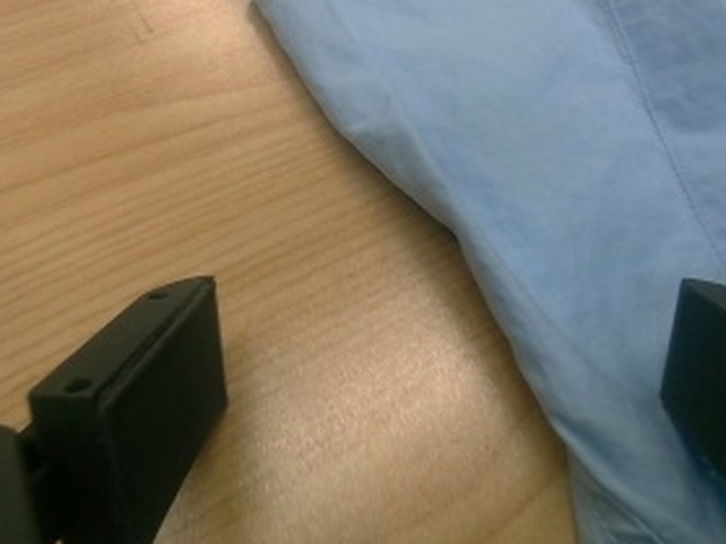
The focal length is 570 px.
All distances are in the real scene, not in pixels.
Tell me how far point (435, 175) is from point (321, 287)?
32 mm

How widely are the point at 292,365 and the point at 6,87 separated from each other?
0.346 ft

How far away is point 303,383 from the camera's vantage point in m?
0.106

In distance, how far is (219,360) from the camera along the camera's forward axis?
95 mm

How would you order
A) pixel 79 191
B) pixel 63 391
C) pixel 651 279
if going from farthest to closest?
pixel 79 191 > pixel 651 279 > pixel 63 391

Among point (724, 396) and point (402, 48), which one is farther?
point (402, 48)

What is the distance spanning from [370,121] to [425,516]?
7.6cm

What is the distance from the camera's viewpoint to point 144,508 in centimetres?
6.8

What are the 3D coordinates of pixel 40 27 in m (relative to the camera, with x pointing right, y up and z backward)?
(-0.086, 0.065, -0.157)

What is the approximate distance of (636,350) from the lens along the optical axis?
0.093 metres

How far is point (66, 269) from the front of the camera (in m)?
0.119

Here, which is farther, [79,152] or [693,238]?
[79,152]

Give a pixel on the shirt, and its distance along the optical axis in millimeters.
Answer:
(646, 170), 112 millimeters

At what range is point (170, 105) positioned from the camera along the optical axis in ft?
0.465

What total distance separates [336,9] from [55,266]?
0.090 metres

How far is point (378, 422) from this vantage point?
0.335 feet

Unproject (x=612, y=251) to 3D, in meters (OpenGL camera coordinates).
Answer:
(0.046, 0.004, -0.102)

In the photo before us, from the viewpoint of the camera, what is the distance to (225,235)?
12.2 centimetres
